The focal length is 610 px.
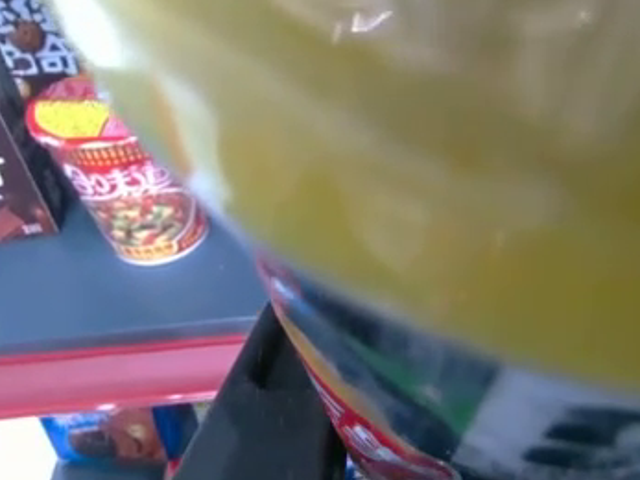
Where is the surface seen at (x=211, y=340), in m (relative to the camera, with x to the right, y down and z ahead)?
(-0.063, 0.060, 0.376)

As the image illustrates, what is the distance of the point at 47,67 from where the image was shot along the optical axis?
527 mm

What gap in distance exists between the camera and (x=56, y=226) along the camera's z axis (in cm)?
44.8

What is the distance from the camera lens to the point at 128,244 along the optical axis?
40.7 centimetres

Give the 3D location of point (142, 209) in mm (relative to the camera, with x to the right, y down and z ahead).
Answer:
(-105, -18, 386)

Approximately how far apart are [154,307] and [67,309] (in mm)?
53

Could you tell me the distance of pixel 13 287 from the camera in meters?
0.416

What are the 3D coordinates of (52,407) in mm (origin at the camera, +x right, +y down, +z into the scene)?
(-157, 100, 388)

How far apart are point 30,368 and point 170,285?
0.294 feet

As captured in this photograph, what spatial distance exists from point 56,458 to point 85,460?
34 mm

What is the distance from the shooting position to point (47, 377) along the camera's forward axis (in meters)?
0.382

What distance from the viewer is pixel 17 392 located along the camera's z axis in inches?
15.16

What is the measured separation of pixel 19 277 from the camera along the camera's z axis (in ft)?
1.383

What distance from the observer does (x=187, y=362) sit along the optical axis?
37.9 centimetres

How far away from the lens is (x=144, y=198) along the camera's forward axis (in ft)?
1.250
